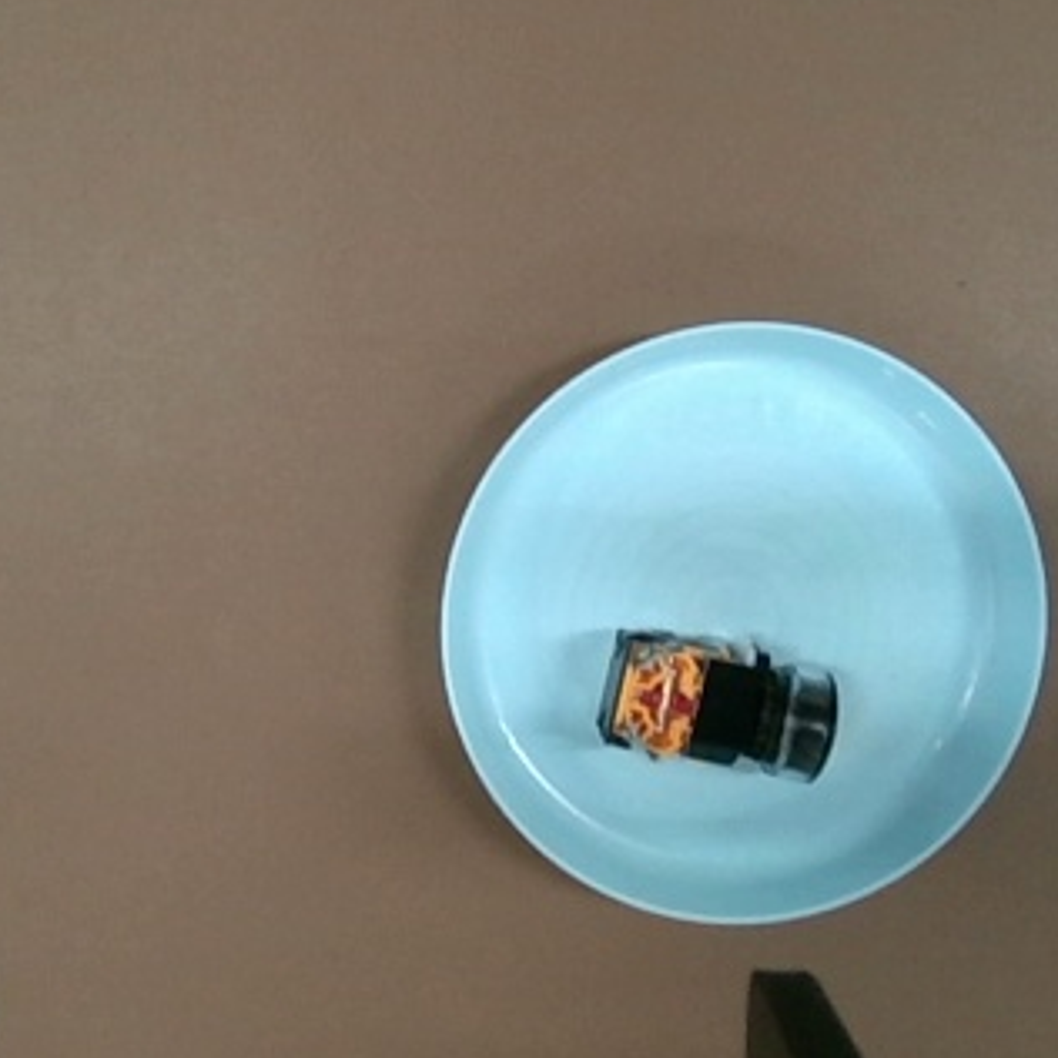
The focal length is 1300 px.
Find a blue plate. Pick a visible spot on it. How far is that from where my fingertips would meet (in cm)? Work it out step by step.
Where the fingertips would meet: pixel (364, 1040), depth ≈ 16.4 cm
Blue plate: pixel (751, 483), depth ≈ 40.7 cm
Ahead = object depth - fingertip depth = 40.7 - 16.4 = 24.3 cm
Right of the fingertips ≈ 10.6 cm
Down from the fingertips ≈ -8.3 cm
Straight-line distance = √(ahead² + right² + down²) = √(24.3² + 10.6² + (-8.3)²) = 27.8 cm
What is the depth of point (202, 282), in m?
0.401
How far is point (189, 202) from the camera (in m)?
0.398
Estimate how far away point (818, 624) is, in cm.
41.2
